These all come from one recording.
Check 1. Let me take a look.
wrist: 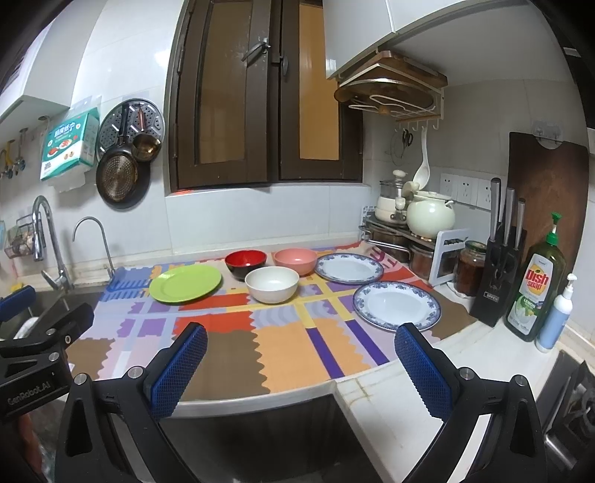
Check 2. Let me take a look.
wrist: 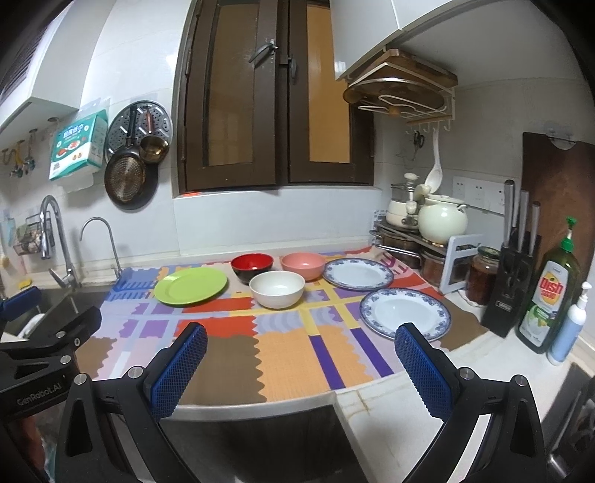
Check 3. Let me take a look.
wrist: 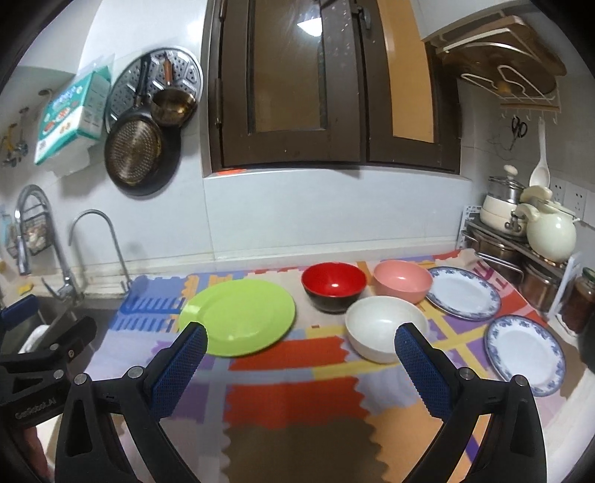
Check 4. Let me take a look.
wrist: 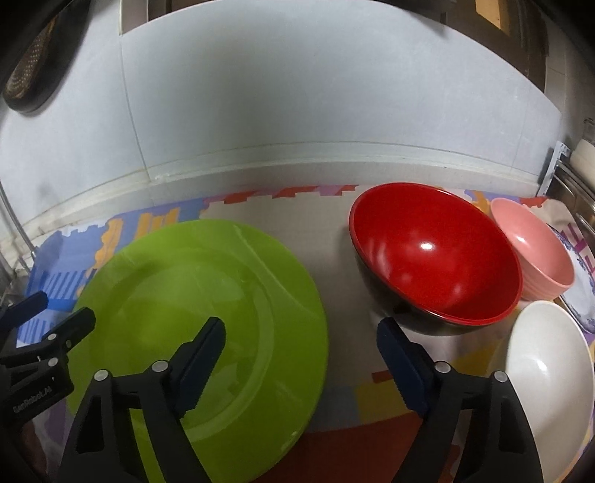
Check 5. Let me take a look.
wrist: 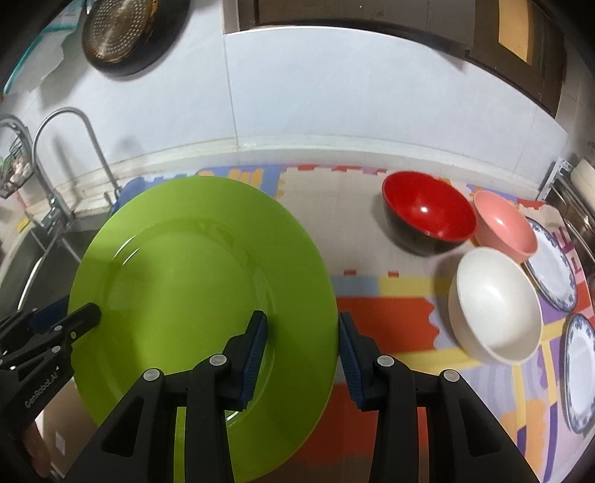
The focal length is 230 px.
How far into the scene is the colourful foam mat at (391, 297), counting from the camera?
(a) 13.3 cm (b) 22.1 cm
b
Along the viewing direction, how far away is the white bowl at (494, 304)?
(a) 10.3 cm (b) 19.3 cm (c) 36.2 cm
b
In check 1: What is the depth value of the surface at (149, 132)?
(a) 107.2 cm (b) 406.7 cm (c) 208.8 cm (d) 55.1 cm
d
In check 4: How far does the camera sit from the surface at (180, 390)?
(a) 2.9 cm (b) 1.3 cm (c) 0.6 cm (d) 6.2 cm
d
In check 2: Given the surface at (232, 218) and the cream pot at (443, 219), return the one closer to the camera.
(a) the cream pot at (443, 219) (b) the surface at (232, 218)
a
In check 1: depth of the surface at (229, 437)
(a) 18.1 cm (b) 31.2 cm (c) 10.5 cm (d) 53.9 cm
b
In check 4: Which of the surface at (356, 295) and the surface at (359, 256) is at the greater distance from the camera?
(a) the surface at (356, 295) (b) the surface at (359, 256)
a
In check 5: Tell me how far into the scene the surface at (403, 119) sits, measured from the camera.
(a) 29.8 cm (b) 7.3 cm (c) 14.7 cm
a
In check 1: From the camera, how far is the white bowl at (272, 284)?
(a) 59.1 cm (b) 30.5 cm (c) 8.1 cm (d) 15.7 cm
a
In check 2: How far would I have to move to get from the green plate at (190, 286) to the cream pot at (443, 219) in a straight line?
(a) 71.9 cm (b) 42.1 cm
a
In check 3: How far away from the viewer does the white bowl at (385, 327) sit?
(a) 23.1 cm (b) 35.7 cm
b
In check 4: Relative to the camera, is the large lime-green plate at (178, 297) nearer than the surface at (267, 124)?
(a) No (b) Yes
b
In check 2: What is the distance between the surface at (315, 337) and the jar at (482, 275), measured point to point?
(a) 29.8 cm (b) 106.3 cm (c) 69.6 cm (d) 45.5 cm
d
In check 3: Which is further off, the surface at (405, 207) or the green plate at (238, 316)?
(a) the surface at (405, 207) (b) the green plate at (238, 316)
a
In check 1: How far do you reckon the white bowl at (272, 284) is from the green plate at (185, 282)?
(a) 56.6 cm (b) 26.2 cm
b
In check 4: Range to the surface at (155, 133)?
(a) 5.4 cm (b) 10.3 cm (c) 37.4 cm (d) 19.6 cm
d
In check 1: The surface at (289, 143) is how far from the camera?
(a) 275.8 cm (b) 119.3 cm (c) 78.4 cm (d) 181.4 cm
c
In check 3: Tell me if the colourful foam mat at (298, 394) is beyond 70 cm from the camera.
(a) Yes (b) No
b
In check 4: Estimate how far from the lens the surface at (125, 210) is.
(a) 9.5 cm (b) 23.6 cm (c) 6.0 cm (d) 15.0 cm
b
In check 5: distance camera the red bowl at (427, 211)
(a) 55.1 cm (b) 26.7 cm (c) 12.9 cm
b
